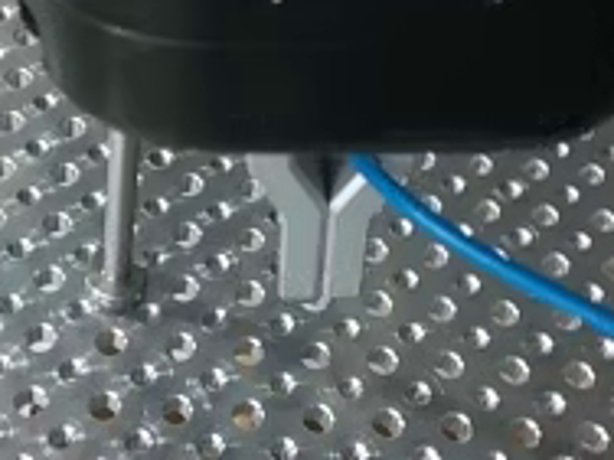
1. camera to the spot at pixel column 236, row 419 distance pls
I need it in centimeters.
28.1 cm
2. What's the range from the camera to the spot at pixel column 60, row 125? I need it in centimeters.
32.7 cm
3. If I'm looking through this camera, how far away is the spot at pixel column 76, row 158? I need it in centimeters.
32.0 cm
